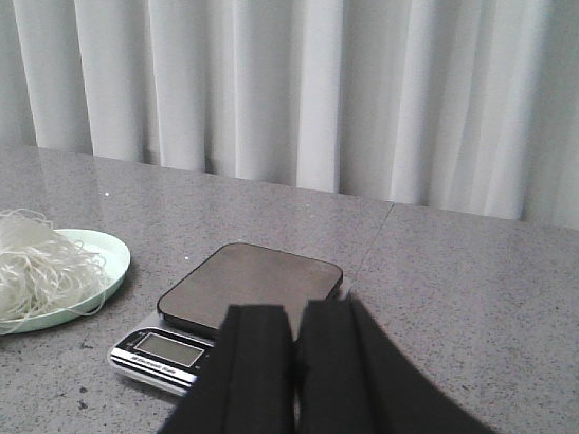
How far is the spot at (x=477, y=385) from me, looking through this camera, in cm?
It's 43 centimeters away.

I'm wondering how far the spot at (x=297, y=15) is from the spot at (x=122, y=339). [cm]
Just about 53 centimeters.

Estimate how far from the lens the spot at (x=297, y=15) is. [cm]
The camera is 75 centimeters from the spot at (x=297, y=15).

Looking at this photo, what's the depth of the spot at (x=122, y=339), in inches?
Approximately 17 inches.

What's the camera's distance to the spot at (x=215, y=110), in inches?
The depth is 34 inches.

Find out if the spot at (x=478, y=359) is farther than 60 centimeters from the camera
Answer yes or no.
No

